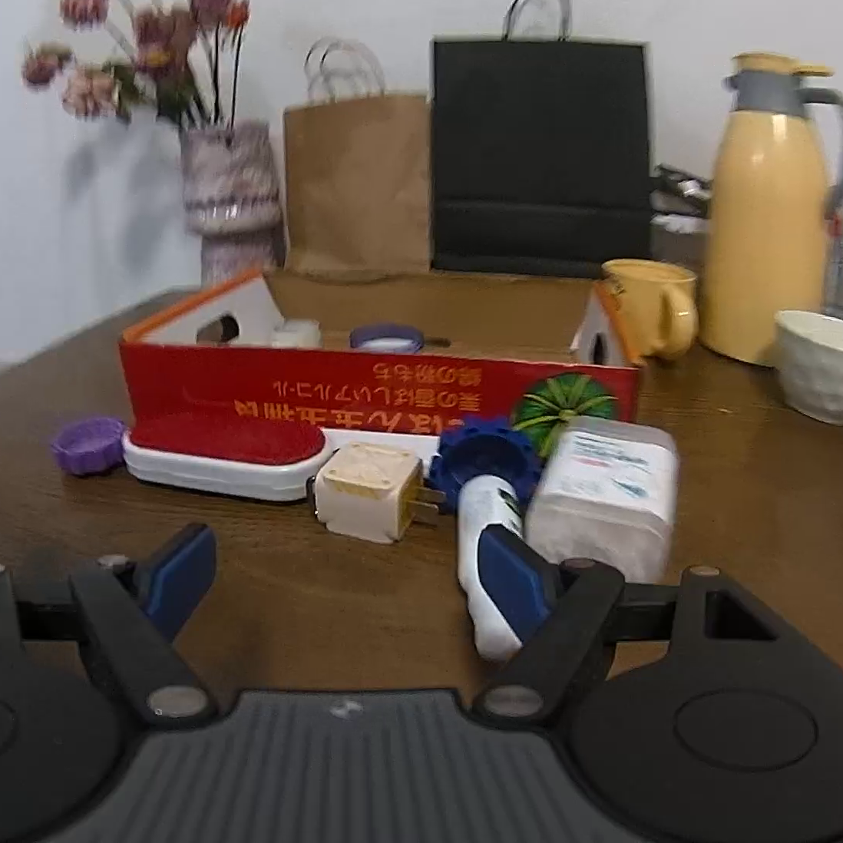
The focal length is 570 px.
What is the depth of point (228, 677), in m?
0.196
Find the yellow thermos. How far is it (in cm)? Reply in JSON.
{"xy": [771, 214], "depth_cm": 39.7}
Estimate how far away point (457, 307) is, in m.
0.513
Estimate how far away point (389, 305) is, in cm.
53.3
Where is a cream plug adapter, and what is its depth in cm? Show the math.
Location: (370, 490)
Opposite edges: (315, 478), (438, 507)
Apparent size = sqrt((438 - 315)^2 + (507 - 478)^2) = 126 px
True size ≈ 6.3 cm
Depth = focal length * true size / apparent size = 570 * 6.3 / 126 = 28.5 cm
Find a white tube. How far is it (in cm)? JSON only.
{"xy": [484, 504], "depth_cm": 24.8}
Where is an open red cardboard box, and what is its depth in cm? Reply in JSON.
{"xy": [348, 381], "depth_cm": 32.4}
